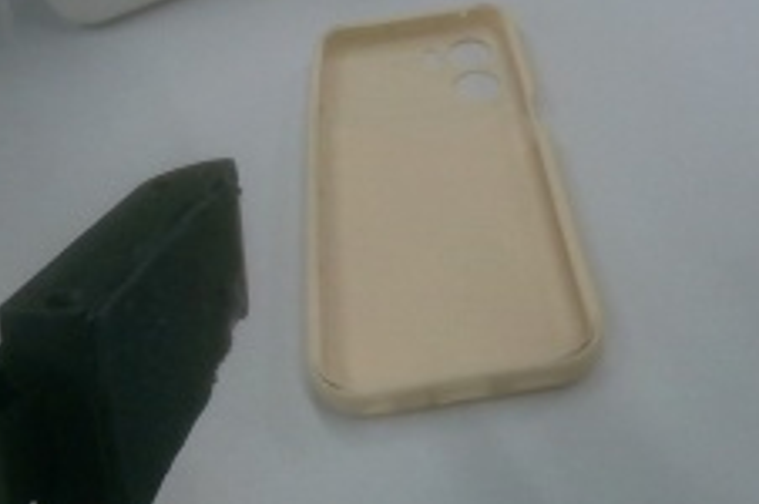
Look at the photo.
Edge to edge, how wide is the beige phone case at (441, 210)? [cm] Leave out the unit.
8.4
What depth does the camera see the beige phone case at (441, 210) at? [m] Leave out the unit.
0.242
